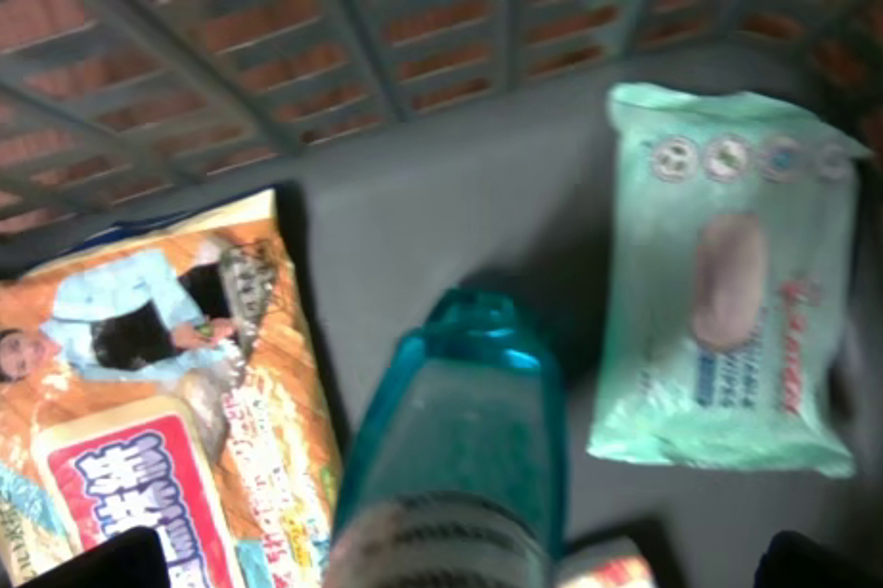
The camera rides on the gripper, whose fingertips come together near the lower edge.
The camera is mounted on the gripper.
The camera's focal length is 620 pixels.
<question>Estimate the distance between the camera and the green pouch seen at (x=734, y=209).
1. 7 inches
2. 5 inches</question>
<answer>1.</answer>
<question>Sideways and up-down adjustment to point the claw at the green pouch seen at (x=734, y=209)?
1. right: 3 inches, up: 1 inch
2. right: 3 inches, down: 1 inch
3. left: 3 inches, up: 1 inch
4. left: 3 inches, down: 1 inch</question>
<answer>1.</answer>
